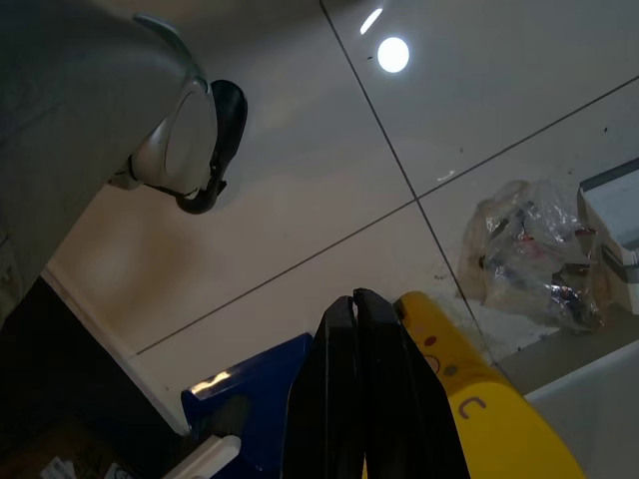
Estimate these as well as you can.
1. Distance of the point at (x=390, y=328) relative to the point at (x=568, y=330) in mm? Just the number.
798
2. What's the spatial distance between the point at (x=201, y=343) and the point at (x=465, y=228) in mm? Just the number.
492
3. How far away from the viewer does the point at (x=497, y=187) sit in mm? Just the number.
642
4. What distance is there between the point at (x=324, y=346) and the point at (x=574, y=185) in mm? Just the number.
702
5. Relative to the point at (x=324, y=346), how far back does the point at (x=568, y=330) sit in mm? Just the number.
647
